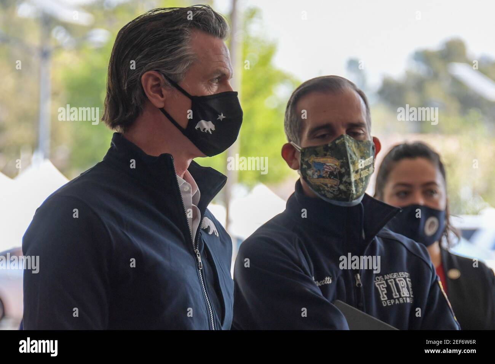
What would you say the width of the man wearing camouflage mask at [333, 230] is?
[a] 1.5 feet
[b] 2.8 feet
[c] 5.3 feet

a

The man wearing camouflage mask at [333, 230] is how far from the black face mask at [211, 120]?
[a] 1.0 feet
[b] 0.5 feet

a

